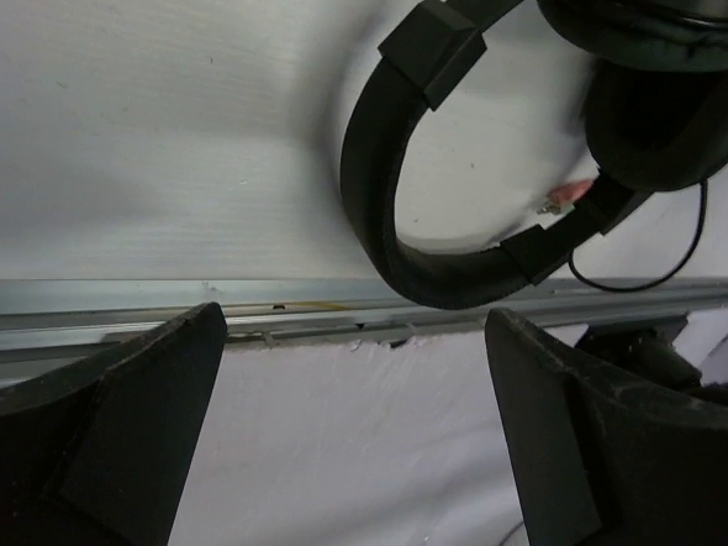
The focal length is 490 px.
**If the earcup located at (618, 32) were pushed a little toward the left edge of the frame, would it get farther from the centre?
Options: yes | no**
no

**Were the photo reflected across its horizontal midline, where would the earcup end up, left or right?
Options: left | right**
right

